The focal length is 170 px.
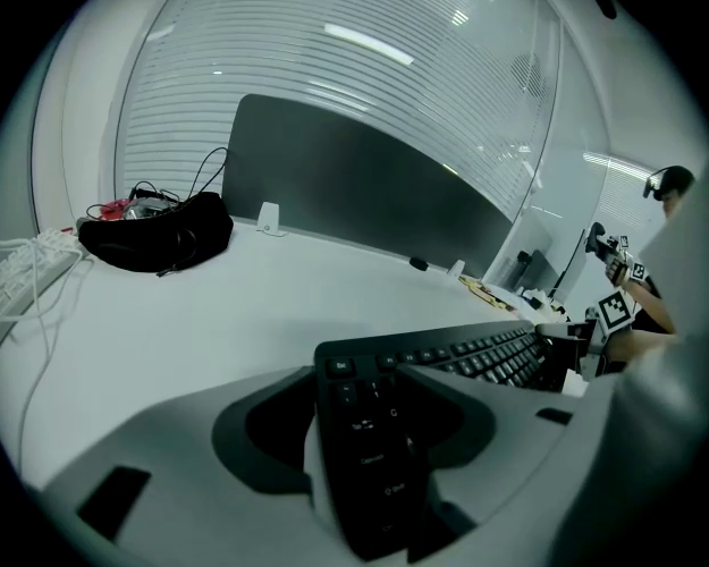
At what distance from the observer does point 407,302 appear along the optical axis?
0.25 meters

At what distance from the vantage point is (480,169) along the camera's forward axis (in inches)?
14.64

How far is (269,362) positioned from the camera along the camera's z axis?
11.2 cm

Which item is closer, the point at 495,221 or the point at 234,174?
the point at 234,174

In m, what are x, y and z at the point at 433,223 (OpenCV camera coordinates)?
(0.196, -0.148, 0.388)

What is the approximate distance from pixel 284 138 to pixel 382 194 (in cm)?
21.5

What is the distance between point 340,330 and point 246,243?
21.3cm

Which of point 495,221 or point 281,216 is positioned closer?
point 281,216

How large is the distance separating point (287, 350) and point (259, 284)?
9.4cm

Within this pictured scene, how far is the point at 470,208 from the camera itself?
37.8 cm

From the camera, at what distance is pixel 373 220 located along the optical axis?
0.36 metres

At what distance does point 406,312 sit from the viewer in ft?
0.75

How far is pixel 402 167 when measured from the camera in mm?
300

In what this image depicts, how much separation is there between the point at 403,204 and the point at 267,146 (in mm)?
291

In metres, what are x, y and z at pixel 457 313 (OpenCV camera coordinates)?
(0.187, 0.054, 0.280)

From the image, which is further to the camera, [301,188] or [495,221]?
[495,221]

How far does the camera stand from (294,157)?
25.5cm
